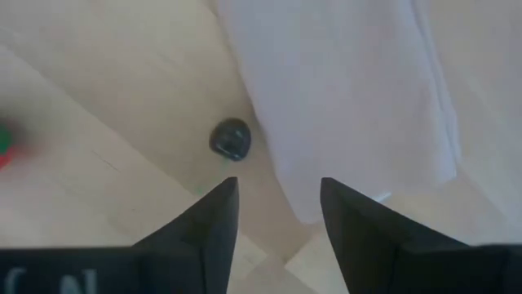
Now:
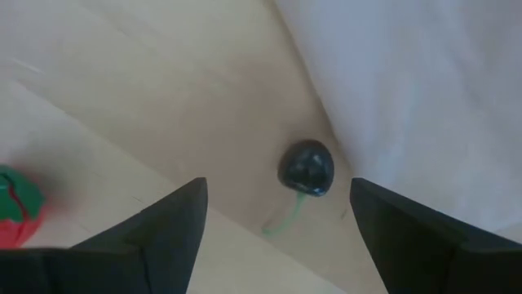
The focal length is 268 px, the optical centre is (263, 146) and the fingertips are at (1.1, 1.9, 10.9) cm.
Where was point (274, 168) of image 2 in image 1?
[206, 137]
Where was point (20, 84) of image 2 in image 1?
[9, 48]
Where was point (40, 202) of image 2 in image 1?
[8, 144]
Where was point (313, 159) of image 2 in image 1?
[236, 133]
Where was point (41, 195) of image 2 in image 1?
[10, 138]
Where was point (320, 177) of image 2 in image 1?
[239, 147]
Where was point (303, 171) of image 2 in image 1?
[228, 142]
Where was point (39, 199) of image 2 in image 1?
[8, 141]
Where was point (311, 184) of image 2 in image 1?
[233, 151]
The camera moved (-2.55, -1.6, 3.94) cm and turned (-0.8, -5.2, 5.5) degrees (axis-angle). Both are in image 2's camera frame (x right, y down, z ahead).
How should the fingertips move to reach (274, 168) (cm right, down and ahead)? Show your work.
Match in image 1: (206, 137)
Lens distortion: small
With the camera's turn undone = (206, 137) rotated by (0.8, 5.2, -5.5) degrees = (230, 138)
Disparity in x = 230 - 274 = -44 px
Pixels from centre = 230 - 263 = -33 px
Depth = (focal length * move right - pixels from centre * move ahead) / disparity = (268 * (-2.55) - (-33) * 3.94) / (-44) = (-683.4 - (-130.02)) / (-44) = -553.38 / (-44) = 12.6 cm
Right of the camera = (x - centre x) * depth / focal length = (274 - 263) * 12.6 / 268 = 0.5 cm
Down from the camera = (y - centre y) * depth / focal length = (168 - 146) * 12.6 / 268 = 1.0 cm
Offset = (right, down, depth) - fingertips = (0.5, 1.0, 12.6) - (1.1, 1.9, 10.9) = (-0.6, -0.9, 1.7) cm
Between the fingers? no
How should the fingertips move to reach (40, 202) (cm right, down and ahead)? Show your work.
Match in image 1: (8, 144)
Lens distortion: small
With the camera's turn undone = (8, 144) rotated by (0.8, 5.2, -5.5) degrees = (52, 162)
Disparity in y = 162 - 202 = -40 px
Pixels from centre = 162 - 146 = 16 px
Depth = (focal length * move down - pixels from centre * move ahead) / disparity = (268 * (-1.6) - 16 * 3.94) / (-40) = (-428.8 - 63.04) / (-40) = -491.84 / (-40) = 12.3 cm
Right of the camera: about -10.4 cm
Down from the camera: about 2.6 cm
Offset = (right, down, depth) - fingertips = (-10.4, 2.6, 12.3) - (1.1, 1.9, 10.9) = (-11.5, 0.7, 1.4) cm
Between the fingers? no
